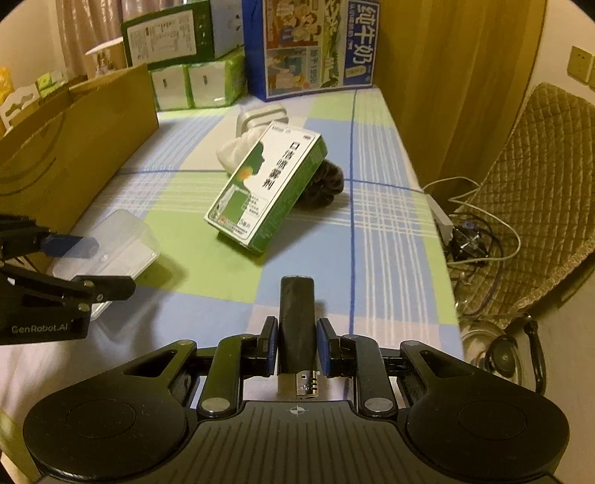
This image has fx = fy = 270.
Looking at this photo, is the point at (x=422, y=323) or the point at (x=350, y=171) farther from where the picture was taken? -> The point at (x=350, y=171).
Is the point at (x=505, y=408) at a shallower depth than the point at (x=324, y=195)? (yes/no) -> Yes.
How far is the point at (x=111, y=236) from me, looking through this camera? -> 0.187 metres.
The point at (x=330, y=75) to the point at (x=422, y=323), how far? -> 0.519 metres.
If you measured straight from the point at (x=311, y=43) to the point at (x=505, y=408) with a ruler, what would you get? -> 0.577 metres.
The point at (x=330, y=75): how much farther than the point at (x=311, y=43)? -> 0.073 metres.
Straight-line distance, the point at (x=111, y=236) to the point at (x=324, y=195)? -> 0.200 metres.
